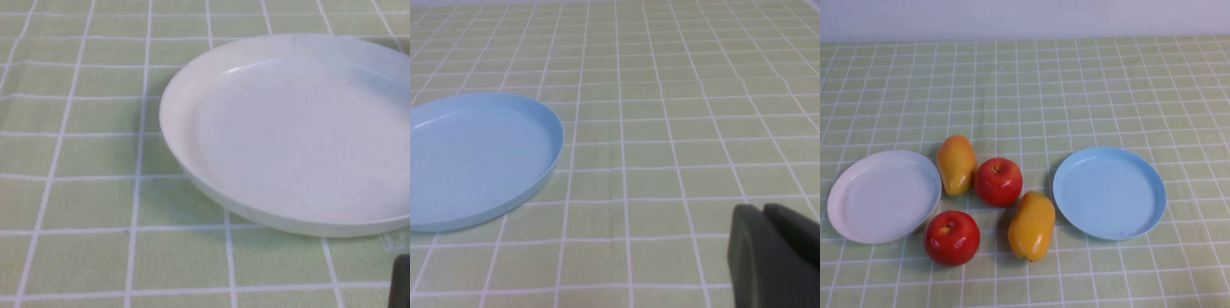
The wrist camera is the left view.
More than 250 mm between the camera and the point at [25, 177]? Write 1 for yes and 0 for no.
1
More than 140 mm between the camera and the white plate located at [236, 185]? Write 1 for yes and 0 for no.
1
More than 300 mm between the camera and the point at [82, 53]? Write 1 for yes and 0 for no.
1
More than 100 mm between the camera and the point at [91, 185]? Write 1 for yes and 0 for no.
1
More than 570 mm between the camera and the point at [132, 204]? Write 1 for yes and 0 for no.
0
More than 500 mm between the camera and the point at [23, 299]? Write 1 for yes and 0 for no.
0
